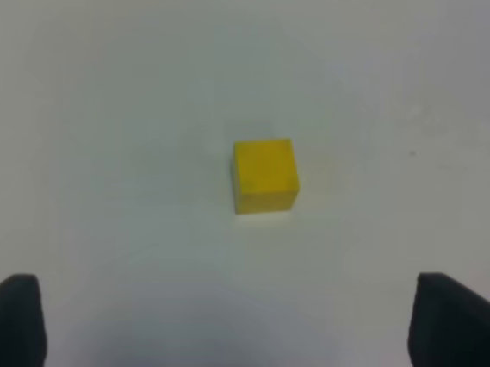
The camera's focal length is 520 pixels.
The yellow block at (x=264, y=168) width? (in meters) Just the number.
0.040
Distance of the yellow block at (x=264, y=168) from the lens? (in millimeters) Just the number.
334
